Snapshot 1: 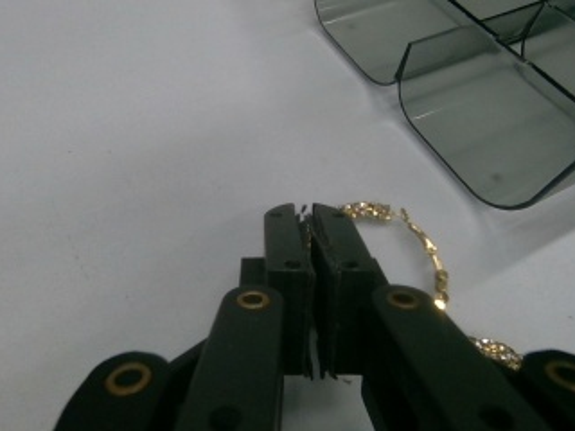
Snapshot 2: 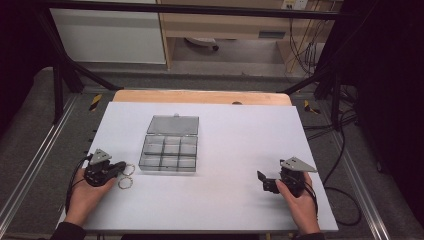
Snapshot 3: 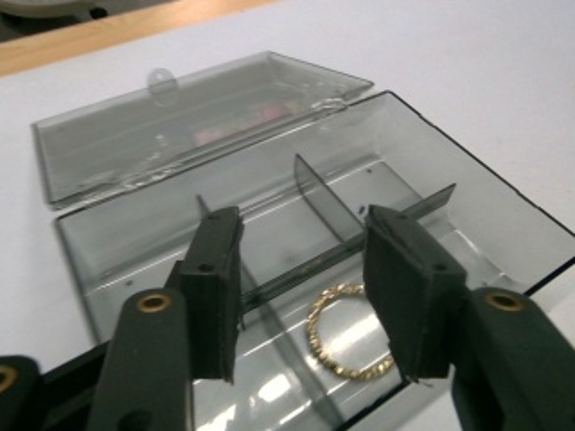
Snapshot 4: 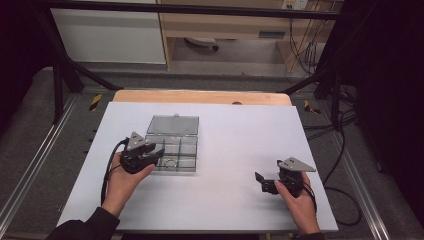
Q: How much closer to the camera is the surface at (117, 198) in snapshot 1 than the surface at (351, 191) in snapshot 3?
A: 4.3 in
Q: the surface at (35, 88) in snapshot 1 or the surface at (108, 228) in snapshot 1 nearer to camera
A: the surface at (108, 228) in snapshot 1
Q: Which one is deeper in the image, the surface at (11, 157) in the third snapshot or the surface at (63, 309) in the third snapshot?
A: the surface at (11, 157) in the third snapshot
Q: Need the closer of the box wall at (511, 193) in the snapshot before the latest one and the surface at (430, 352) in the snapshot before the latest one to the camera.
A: the surface at (430, 352) in the snapshot before the latest one
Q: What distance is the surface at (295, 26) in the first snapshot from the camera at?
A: 6.8 in
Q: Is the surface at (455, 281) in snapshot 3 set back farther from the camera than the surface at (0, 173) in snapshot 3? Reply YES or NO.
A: NO
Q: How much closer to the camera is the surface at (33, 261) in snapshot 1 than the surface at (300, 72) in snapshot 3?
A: 6.6 in
